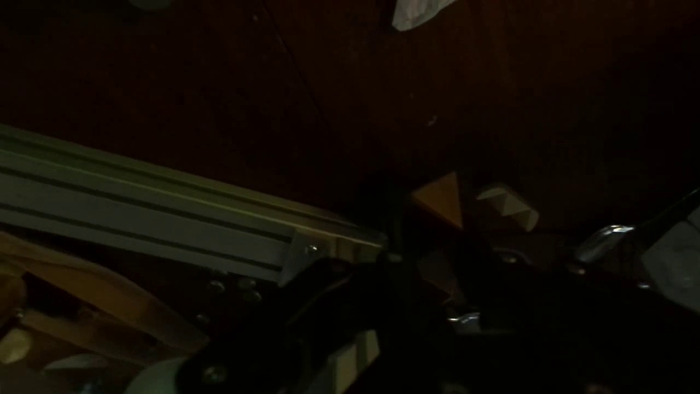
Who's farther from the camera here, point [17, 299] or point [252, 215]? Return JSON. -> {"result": "point [17, 299]"}
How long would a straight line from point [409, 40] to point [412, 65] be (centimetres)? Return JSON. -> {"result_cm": 2.1}
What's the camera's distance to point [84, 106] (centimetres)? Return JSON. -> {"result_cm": 34.7}
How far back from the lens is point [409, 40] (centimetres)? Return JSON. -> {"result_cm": 32.4}
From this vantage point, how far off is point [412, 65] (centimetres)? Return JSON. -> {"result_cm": 33.6}
